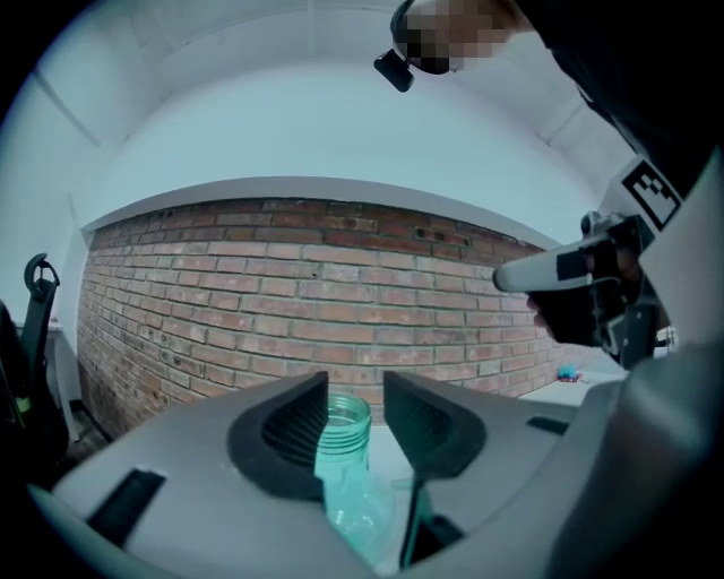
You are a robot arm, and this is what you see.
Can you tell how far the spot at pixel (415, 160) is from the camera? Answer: Somewhere near 453 mm.
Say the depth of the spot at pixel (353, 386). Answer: Estimated at 446 mm.
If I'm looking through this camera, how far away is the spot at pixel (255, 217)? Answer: It's 517 mm away.
